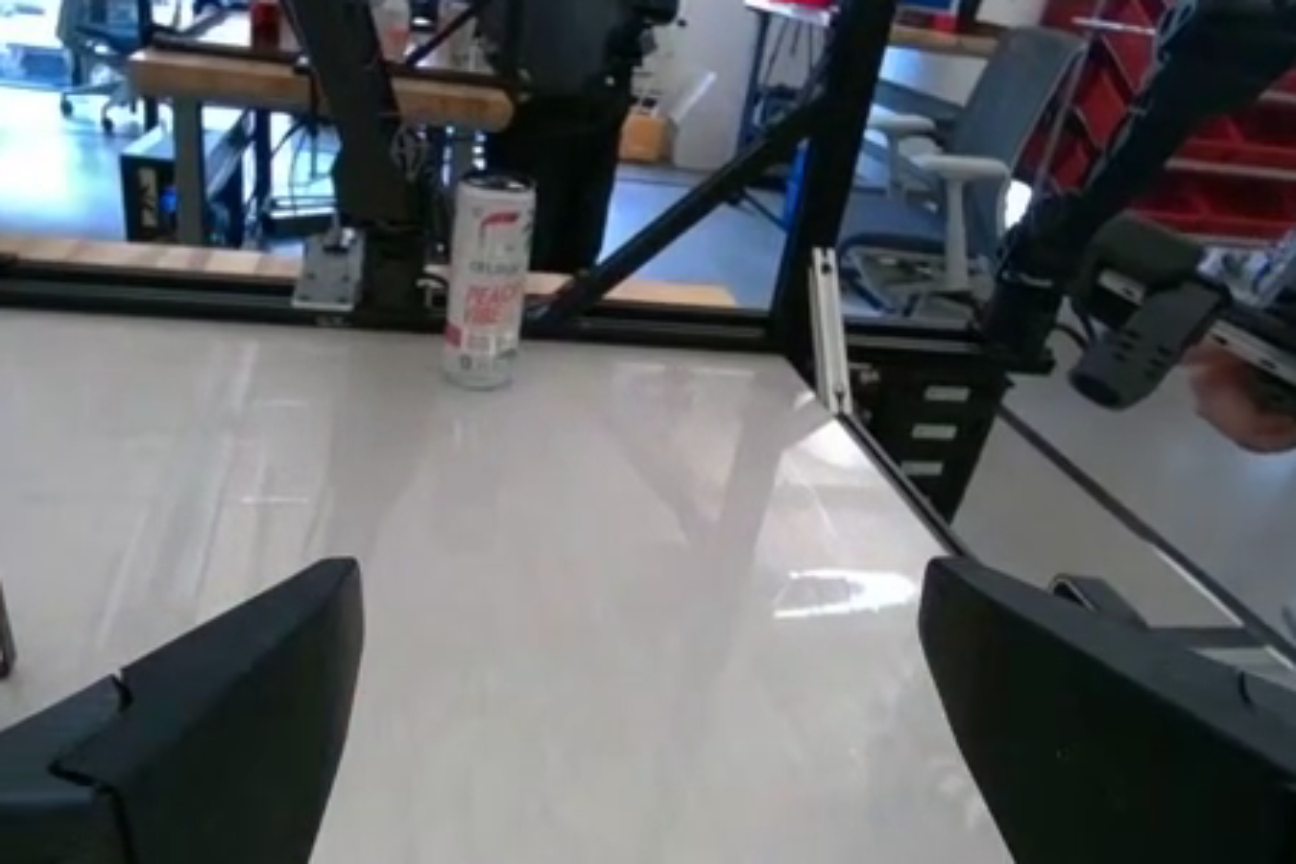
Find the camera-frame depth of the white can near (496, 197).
67.7 centimetres.
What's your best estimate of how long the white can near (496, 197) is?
17.0 centimetres.
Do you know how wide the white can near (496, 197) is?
5.7 centimetres.
